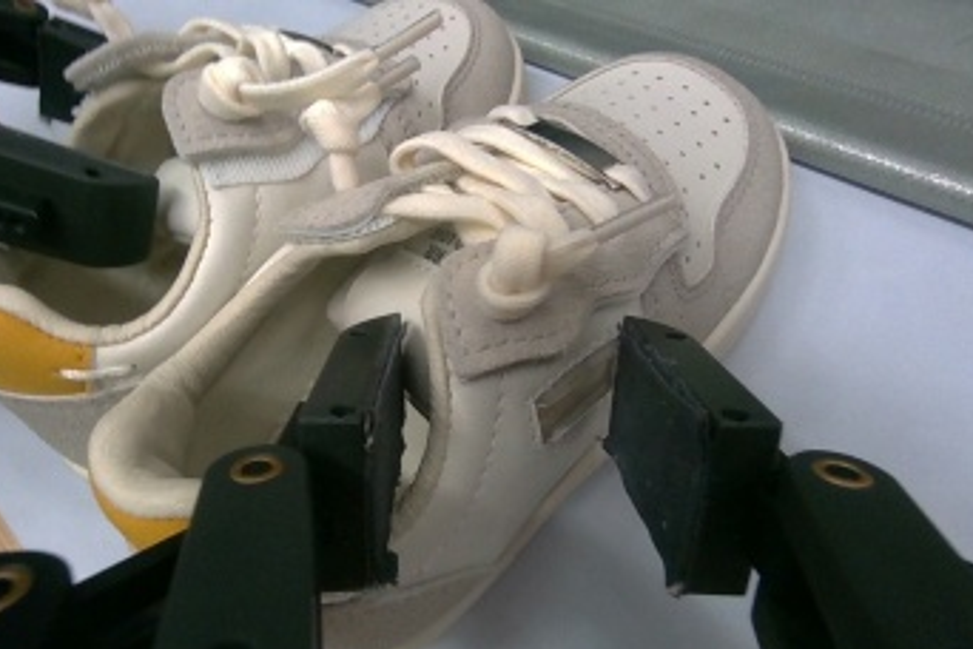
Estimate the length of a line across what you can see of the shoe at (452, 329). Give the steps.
Real size: about 6.6 cm
Edges: (327, 203), (594, 472)
Apparent size = sqrt((594 - 327)^2 + (472 - 203)^2) = 379 px
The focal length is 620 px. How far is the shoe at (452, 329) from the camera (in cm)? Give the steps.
Depth = focal length * real size / apparent size = 620 * 6.6 / 379 = 10.8 cm
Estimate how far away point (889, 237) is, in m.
0.148
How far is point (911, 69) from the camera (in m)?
0.166
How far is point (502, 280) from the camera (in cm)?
8.4
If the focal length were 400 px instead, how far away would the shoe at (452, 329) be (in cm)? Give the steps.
Depth = focal length * real size / apparent size = 400 * 6.6 / 379 = 7.0 cm
